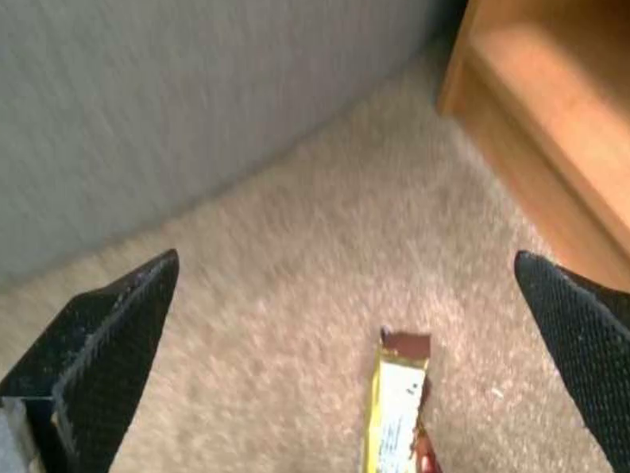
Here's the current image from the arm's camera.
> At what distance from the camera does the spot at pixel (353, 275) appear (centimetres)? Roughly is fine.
32 cm
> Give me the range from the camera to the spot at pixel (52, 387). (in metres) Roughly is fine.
0.07 m
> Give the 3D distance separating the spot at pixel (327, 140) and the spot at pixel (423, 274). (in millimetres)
137 mm
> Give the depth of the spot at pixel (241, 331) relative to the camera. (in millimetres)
293 mm
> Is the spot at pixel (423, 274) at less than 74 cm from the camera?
yes
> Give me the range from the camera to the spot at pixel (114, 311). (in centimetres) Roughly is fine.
9 cm
